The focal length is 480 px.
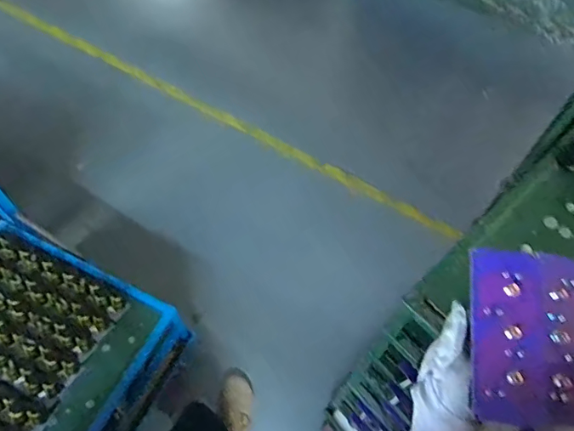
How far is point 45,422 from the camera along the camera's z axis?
1.046m

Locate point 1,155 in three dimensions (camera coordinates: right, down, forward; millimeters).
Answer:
(-1031, -216, 1732)

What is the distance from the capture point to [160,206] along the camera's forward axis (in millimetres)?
1905

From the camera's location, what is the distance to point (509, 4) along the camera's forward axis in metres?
2.480

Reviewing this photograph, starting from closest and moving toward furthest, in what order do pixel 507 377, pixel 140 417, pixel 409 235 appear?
pixel 507 377 < pixel 140 417 < pixel 409 235

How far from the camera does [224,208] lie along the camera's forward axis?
1927mm

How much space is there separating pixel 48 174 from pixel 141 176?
33.4cm

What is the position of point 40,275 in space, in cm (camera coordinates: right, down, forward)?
(-60.5, 14.8, 118.2)

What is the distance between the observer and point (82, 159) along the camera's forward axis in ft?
6.016

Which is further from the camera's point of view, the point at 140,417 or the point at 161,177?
the point at 161,177

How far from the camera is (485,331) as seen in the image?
15.71 inches

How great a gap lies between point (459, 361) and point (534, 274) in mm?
102

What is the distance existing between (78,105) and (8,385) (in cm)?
110.9

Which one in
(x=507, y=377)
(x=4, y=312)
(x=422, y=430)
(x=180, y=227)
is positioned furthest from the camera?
(x=180, y=227)

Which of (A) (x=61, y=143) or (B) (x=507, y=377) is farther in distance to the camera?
(A) (x=61, y=143)

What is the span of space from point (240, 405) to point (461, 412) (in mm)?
1082

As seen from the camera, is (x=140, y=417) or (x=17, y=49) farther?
(x=17, y=49)

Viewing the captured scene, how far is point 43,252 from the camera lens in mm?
1210

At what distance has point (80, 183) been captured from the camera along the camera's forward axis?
1830 mm

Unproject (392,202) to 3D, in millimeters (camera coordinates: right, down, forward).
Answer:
(394, -48, 1779)

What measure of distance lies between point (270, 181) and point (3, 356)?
43.49 inches

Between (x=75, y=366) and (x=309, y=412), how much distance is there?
67.4cm

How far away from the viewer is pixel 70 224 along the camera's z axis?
1.780m
